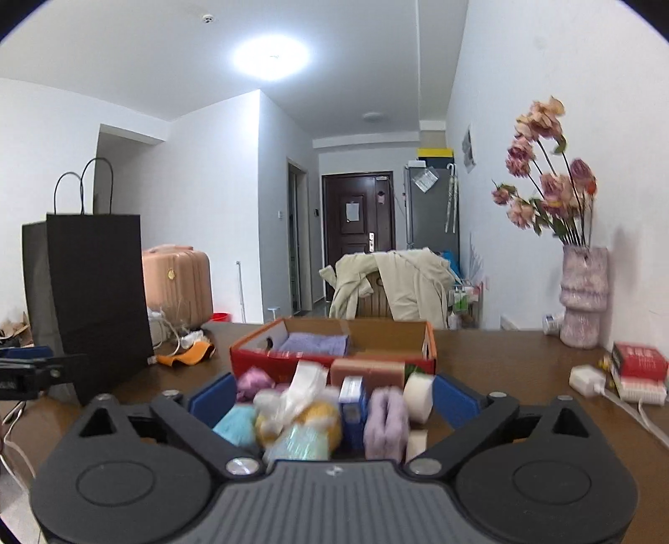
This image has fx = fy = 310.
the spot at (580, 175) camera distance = 0.45 m
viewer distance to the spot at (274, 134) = 3.16 m
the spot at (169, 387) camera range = 0.49 m
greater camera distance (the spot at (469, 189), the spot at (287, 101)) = the spot at (287, 101)
